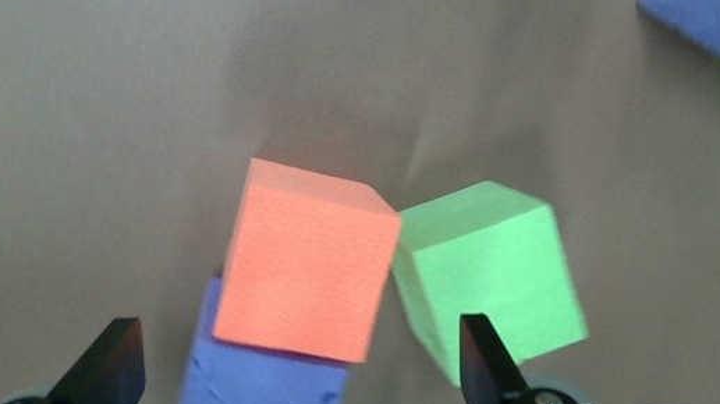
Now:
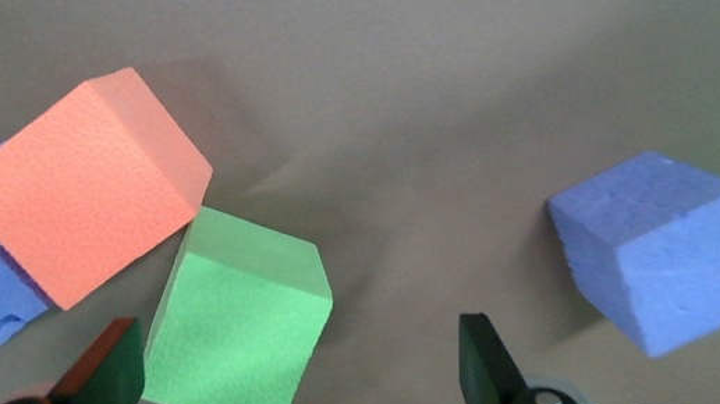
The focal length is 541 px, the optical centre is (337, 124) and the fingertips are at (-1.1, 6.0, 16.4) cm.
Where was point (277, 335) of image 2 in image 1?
[527, 261]
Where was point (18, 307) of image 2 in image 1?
[325, 385]
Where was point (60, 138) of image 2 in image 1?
[263, 240]
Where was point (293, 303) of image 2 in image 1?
[519, 229]
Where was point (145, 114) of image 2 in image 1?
[297, 180]
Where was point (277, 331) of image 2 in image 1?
[524, 258]
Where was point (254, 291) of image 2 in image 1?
[483, 243]
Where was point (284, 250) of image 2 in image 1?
[472, 200]
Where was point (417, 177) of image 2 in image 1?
[523, 69]
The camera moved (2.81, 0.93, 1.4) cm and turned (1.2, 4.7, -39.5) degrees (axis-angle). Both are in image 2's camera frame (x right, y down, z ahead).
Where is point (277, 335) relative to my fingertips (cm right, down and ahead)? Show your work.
In image 1: (527, 261)
Lens distortion: small
Without the rotation = (527, 261) rotated by (-1.2, -4.7, 39.5) degrees = (351, 344)
Disparity in x = 351 - 277 = 74 px
Pixels from centre = 351 - 337 = 14 px
Depth = (focal length · move right - pixels from centre · move ahead) / disparity = (541 · 2.81 - 14 · 1.4) / 74 = (1520.21 - 19.6) / 74 = 1500.61 / 74 = 20.3 cm
Right of the camera = (x - centre x) · depth / focal length = (277 - 337) · 20.3 / 541 = -2.3 cm
Down from the camera = (y - centre y) · depth / focal length = (335 - 124) · 20.3 / 541 = 7.9 cm
Offset = (right, down, depth) - fingertips = (-2.3, 7.9, 20.3) - (-1.1, 6.0, 16.4) = (-1.2, 1.9, 3.9) cm
Between the fingers? no
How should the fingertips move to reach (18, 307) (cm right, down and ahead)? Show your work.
In image 1: (325, 385)
Lens distortion: small
Without the rotation = (325, 385) rotated by (-1.2, -4.7, 39.5) degrees = (111, 319)
Disparity in x = 111 - 18 = 93 px
Pixels from centre = 111 - 337 = -226 px
Depth = (focal length · move right - pixels from centre · move ahead) / disparity = (541 · 2.81 - (-226) · 1.4) / 93 = (1520.21 - (-316.4)) / 93 = 1836.61 / 93 = 19.7 cm
Right of the camera ≈ -11.7 cm
Down from the camera ≈ 6.8 cm
Offset = (right, down, depth) - fingertips = (-11.7, 6.8, 19.7) - (-1.1, 6.0, 16.4) = (-10.6, 0.8, 3.3) cm
Between the fingers? no
